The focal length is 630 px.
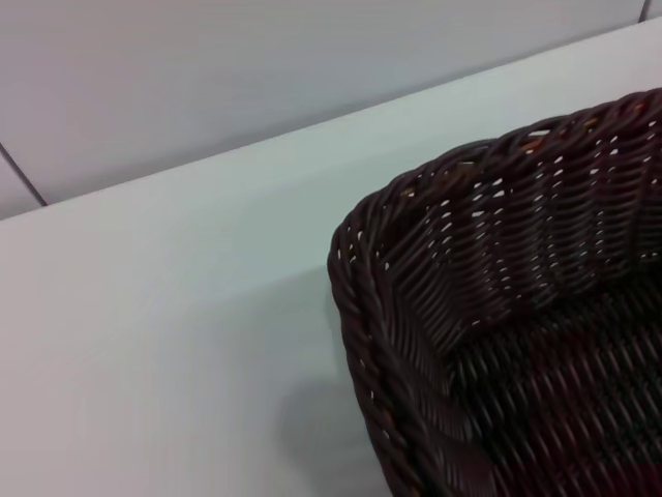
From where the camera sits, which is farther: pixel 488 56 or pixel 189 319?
pixel 488 56

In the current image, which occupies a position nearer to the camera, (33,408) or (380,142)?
(33,408)

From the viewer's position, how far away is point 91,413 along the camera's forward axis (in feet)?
1.006

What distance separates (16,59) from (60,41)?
0.97 inches

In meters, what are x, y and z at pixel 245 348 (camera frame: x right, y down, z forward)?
(-0.040, 0.049, 0.321)

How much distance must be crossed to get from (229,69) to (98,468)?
0.738ft

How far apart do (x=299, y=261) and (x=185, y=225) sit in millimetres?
79

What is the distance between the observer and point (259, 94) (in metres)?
0.389

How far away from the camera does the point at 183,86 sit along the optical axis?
372mm

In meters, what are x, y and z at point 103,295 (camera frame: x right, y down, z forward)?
(-0.123, 0.025, 0.354)

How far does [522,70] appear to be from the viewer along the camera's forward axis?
0.408 metres

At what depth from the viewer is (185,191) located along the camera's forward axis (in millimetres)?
394

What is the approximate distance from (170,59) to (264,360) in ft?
0.578

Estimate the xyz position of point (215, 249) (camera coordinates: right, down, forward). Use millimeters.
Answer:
(-63, -1, 364)

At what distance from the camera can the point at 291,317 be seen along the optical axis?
0.328 meters

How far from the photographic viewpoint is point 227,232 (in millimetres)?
370

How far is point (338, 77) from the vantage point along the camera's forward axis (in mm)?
392

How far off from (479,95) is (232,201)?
0.169 meters

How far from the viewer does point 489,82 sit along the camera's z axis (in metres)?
0.406

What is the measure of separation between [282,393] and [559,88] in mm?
251
